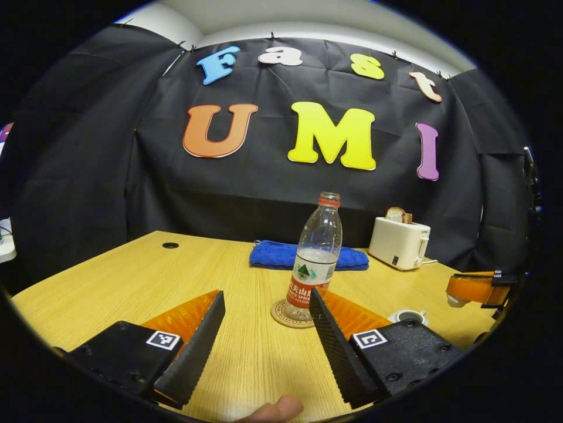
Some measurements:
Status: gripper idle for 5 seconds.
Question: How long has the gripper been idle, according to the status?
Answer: 5 seconds

Question: Please report the distance between the lens and the white toaster at pixel [399, 242]. Answer in a sentence.
Answer: The range from the camera to the white toaster at pixel [399, 242] is 47.8 centimeters.

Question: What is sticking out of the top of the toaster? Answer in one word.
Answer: Bread

Question: Estimate the camera's range to the blue cloth at pixel [277, 255]. Answer in a sentence.
Answer: Measured from the camera, the blue cloth at pixel [277, 255] is 48.2 centimeters away.

Question: How far is it from the round coaster at pixel [280, 317] over to the blue cloth at pixel [277, 255]? Answer in a sentence.
Answer: The round coaster at pixel [280, 317] and the blue cloth at pixel [277, 255] sit about 24.8 centimeters from each other.

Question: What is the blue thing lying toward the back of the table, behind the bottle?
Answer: It is a folded blue cloth, like a towel.

Question: the depth at the surface at [338, 282]? Answer in a sentence.
Answer: Relative to the camera, the surface at [338, 282] sits at a depth of 39.0 centimeters.

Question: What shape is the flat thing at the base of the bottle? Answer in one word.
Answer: Round

